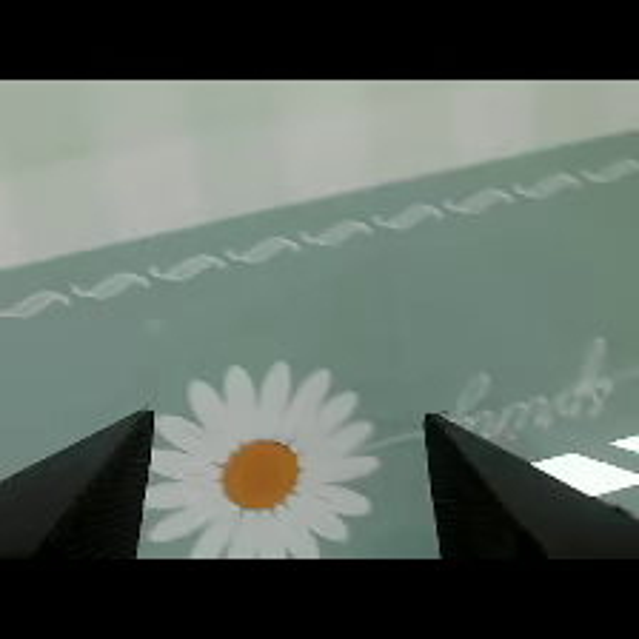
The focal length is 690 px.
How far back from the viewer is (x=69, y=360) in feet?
1.00

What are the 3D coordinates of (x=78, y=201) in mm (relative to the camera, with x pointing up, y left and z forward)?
(55, 94, 292)

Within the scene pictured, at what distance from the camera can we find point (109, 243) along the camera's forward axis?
11.76 inches

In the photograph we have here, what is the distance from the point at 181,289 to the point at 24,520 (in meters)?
0.23

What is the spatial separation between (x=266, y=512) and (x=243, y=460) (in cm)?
3.0

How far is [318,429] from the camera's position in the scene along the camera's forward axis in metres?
0.34

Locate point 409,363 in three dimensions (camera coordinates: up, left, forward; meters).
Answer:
(-0.016, -0.055, 0.338)

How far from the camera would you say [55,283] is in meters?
0.30

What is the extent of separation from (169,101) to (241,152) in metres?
0.04

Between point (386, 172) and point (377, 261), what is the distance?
0.134 ft

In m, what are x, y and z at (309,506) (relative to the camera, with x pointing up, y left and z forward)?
(-0.088, -0.006, 0.344)

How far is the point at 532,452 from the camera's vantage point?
364mm

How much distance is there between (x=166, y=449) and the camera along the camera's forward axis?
32.3 cm

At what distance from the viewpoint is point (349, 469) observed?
34.4cm

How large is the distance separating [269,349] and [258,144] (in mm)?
94

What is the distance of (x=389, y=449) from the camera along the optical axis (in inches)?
13.63

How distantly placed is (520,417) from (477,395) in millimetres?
29

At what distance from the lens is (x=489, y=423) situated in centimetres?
35.4
